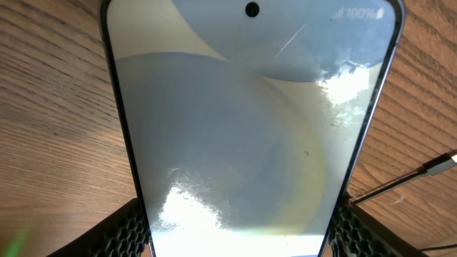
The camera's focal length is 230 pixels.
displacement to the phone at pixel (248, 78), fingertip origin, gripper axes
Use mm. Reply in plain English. 6 mm to the right, 57 mm up and 9 mm back in the gripper frame.
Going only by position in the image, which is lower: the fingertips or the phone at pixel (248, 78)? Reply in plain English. In the image, the fingertips appear lower than the phone at pixel (248, 78).
